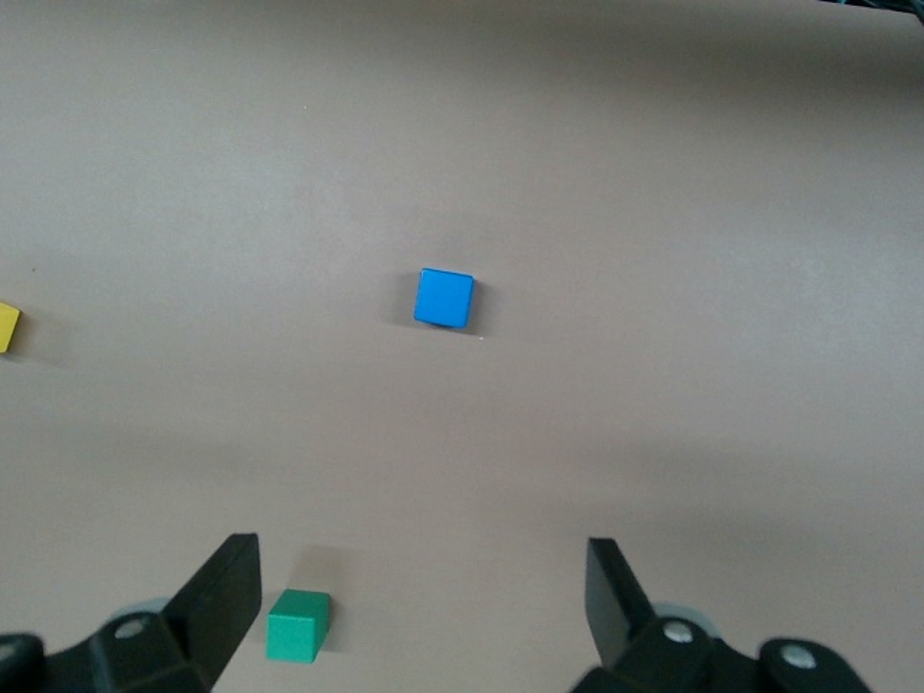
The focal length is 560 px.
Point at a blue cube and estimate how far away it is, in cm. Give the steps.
Position in the image: (445, 298)
Edges: (416, 294), (471, 303)
Size in the image = sqrt((471 - 416)**2 + (303 - 294)**2) = 56 px
Physical size ~ 5.4 cm
Distance from the camera = focal length * physical size / size in the image = 560 * 5.4 / 56 = 54.0 cm
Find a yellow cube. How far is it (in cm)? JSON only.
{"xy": [5, 328], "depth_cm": 57.8}
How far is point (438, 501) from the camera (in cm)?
58.7
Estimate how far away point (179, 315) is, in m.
0.582
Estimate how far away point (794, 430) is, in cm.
56.8
